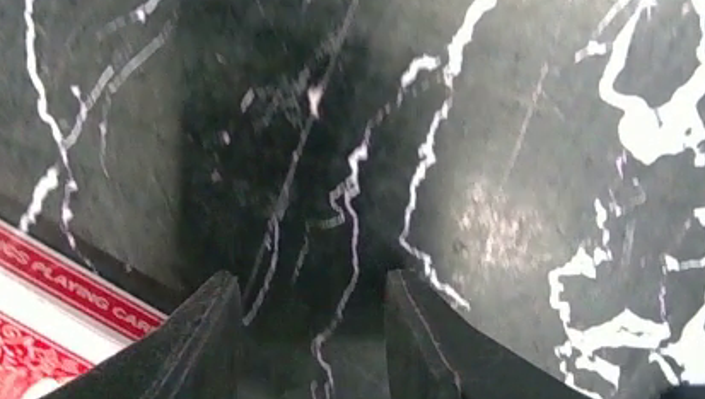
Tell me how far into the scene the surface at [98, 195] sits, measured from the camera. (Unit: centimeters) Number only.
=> 14.4
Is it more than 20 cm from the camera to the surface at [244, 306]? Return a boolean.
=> false
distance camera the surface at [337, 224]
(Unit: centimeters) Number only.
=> 14.8
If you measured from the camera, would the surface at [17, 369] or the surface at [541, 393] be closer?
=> surface at [541, 393]
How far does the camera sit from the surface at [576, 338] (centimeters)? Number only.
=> 16.0
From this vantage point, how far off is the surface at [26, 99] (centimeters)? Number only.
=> 13.7
